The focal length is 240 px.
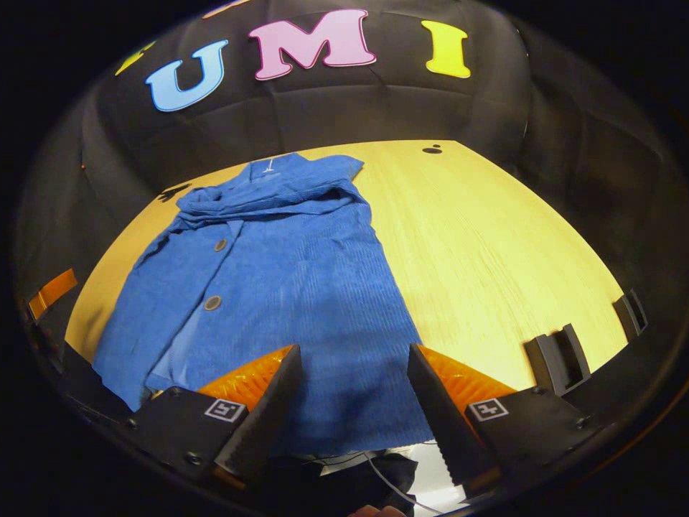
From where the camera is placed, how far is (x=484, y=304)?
7.65 inches

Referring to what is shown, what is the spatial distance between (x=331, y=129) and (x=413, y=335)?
0.692 m

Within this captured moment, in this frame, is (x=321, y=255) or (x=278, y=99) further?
(x=278, y=99)

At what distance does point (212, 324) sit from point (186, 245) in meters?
0.195

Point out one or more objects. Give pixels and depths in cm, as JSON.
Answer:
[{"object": "collar", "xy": [281, 165], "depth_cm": 52.0}]

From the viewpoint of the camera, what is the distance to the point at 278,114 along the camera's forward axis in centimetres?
54.9

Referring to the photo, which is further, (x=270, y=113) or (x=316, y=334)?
(x=270, y=113)

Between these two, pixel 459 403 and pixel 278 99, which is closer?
pixel 459 403

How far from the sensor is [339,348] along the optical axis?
0.176m

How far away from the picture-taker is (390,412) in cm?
12.9

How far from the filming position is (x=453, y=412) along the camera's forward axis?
0.066m

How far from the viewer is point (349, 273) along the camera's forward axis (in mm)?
234

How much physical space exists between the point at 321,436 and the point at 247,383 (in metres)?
0.088

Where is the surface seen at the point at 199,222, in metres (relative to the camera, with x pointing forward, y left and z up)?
(0.337, 0.255, 0.073)

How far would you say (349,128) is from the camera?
60.5cm

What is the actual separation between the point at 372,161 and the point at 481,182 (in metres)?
0.257

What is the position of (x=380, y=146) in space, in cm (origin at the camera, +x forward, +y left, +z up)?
(59.0, -10.4, 37.4)

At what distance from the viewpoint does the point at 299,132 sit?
0.609m
